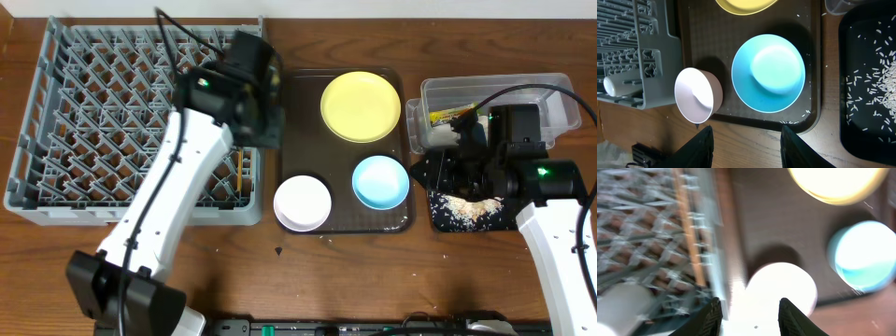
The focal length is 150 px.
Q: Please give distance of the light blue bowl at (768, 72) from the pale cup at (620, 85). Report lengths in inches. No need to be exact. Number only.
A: 16
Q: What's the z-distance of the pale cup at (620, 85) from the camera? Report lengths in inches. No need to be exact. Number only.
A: 16
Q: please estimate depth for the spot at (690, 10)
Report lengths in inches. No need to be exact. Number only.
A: 14
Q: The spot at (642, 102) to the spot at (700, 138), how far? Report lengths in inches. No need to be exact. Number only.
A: 14
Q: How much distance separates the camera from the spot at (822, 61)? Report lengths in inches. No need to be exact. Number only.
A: 9
